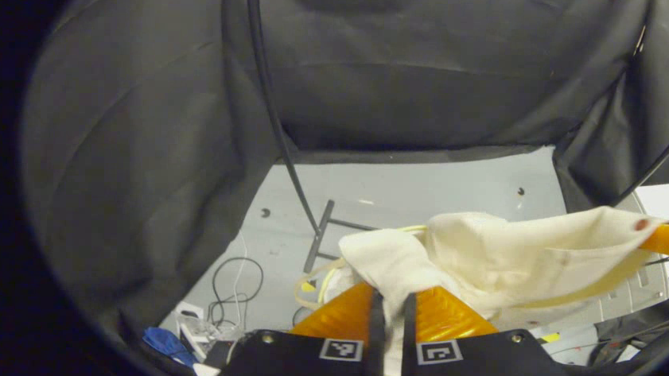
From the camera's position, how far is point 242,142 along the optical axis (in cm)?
95.5

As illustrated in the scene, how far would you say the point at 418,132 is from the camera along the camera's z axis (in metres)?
0.997

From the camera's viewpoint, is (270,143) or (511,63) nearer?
(511,63)

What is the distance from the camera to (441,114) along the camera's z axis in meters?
0.899

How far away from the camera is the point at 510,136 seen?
95.5 centimetres

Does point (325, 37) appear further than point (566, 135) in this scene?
No

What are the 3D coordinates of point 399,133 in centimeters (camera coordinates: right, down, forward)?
(26.9, -26.0, 101.0)

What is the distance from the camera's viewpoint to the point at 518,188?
0.943m

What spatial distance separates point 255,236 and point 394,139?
2.499 feet

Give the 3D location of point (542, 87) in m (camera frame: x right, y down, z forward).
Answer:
(0.832, -0.455, 0.697)

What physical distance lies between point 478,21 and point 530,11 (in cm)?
22.2

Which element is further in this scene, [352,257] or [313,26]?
[313,26]

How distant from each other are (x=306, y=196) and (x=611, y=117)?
150.3 centimetres

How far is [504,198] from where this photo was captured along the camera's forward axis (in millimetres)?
931

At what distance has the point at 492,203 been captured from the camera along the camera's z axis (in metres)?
0.930

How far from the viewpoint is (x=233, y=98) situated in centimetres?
82.2

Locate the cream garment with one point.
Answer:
(516, 253)

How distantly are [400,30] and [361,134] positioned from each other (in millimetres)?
515
